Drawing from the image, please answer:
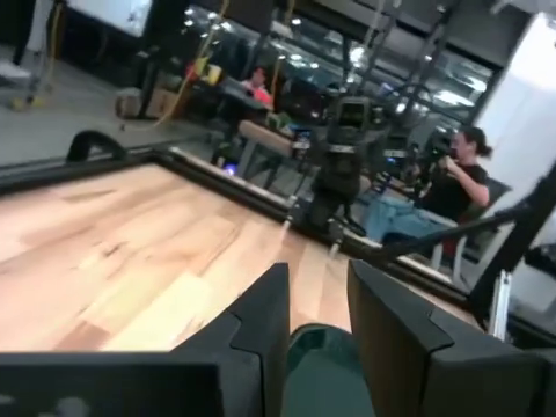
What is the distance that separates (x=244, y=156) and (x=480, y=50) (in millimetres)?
3041

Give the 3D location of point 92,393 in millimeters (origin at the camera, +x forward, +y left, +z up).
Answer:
(36, 18, -18)

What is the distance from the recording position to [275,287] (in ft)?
0.280

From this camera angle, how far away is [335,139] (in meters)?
0.596

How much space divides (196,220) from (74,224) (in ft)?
0.645

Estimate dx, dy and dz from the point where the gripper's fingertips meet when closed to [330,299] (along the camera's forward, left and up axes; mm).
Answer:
(448, -67, -115)

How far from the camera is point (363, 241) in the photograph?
2.666 feet

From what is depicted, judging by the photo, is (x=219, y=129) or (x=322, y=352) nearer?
(x=322, y=352)

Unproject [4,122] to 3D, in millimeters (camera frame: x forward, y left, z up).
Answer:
(2886, 2102, 662)

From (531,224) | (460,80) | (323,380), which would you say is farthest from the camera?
(460,80)

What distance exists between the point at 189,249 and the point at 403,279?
0.458 meters

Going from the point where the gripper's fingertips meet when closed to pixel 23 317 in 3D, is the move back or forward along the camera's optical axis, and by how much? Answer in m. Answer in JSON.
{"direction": "forward", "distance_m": 0.196}

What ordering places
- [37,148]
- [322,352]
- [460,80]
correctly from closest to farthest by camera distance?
1. [322,352]
2. [37,148]
3. [460,80]

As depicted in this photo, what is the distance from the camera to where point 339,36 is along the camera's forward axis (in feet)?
12.910

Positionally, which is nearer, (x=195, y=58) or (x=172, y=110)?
(x=195, y=58)

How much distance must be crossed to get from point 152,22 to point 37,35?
110.1 cm

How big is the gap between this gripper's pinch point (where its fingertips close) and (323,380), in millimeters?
317

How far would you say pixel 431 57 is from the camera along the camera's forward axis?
12.553 ft

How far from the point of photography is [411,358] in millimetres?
64

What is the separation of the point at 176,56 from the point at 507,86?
3.320 metres

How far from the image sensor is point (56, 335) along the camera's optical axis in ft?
0.994

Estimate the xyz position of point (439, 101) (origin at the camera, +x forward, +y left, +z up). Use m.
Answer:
(3.837, -1.666, 1.103)

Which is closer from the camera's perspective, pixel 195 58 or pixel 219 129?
pixel 195 58

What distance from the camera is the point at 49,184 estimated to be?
0.520 meters

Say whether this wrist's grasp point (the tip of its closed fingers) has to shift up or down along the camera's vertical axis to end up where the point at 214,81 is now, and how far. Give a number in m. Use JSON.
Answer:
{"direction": "up", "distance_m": 1.271}

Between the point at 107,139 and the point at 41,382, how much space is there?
711mm

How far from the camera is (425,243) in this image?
0.737 metres
